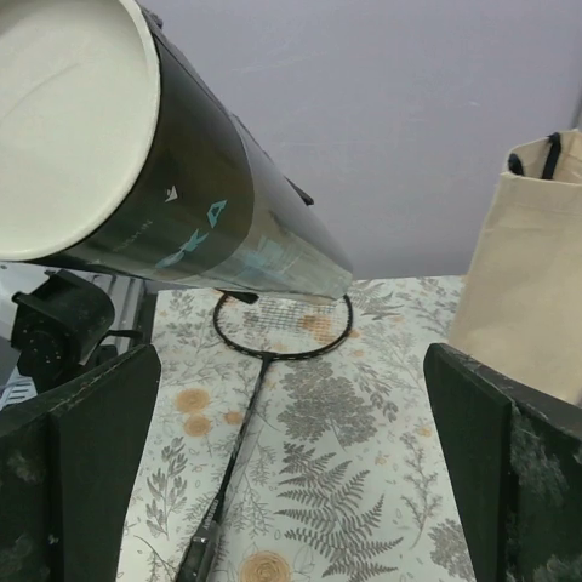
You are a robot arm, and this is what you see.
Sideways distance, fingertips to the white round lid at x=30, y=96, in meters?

0.057 meters to the left

